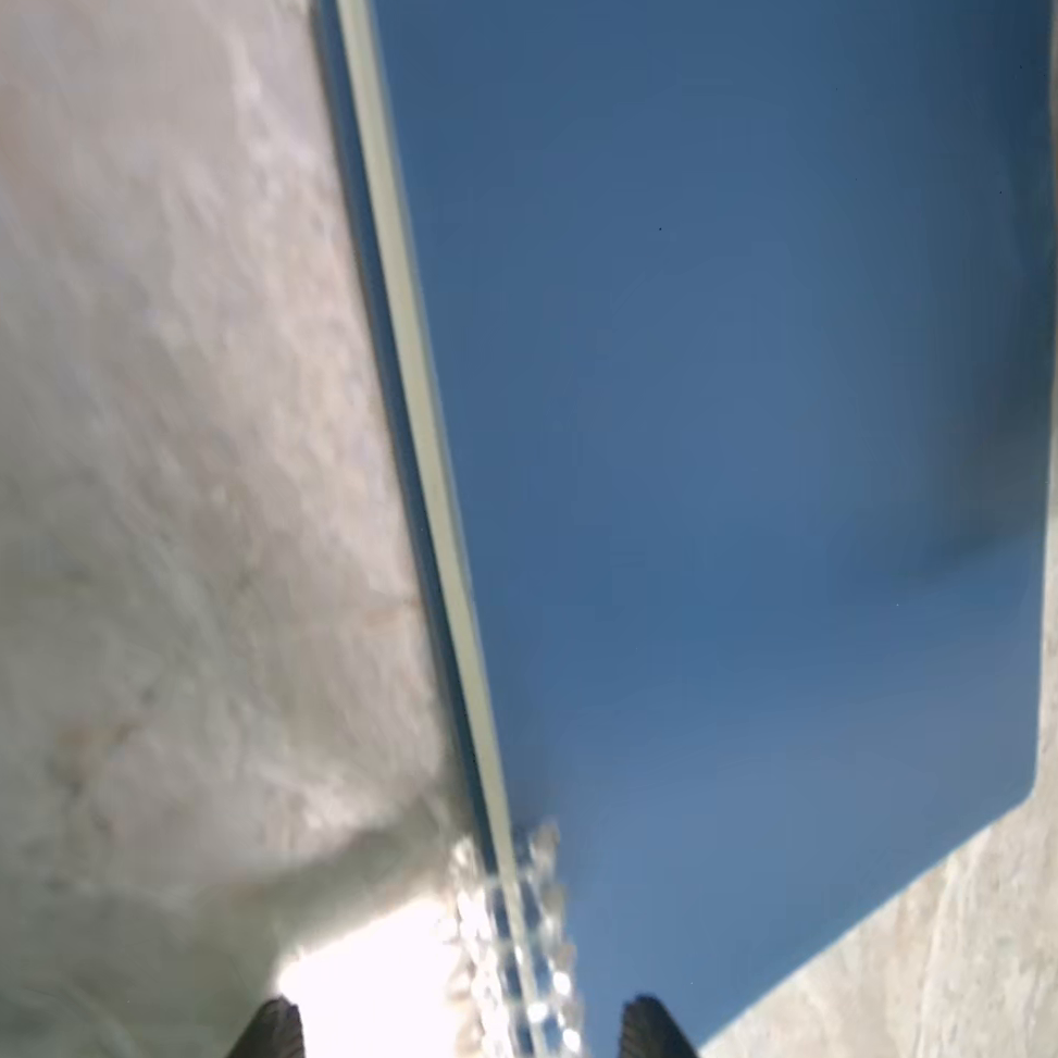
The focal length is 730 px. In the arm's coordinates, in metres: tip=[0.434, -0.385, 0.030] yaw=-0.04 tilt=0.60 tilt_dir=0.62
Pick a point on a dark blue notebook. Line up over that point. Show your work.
Dark blue notebook: at (701, 169)
Going straight down, the gripper lands at: (406, 953)
Error right in the picture: about 0.049 m
Error up in the picture: about 0.112 m
Picture right, in the arm's axes = (cos(yaw), sin(yaw)) = (cos(-0.04), sin(-0.04)) = (0.999, -0.040)
Picture up, in the arm's axes = (-sin(yaw), cos(yaw)) = (0.040, 0.999)
Move = error right * picture right + error up * picture up = 0.049 * (0.999, -0.040) + 0.112 * (0.040, 0.999) = (0.053, 0.110) m
Goal = tip + move = (0.434, -0.385) + (0.053, 0.110) = (0.487, -0.275) m
Distance to move = sqrt(0.053^2 + 0.110^2) = 0.122 m
Lined up already (within 0.02 m)? 0.122 >= 0.02, so no
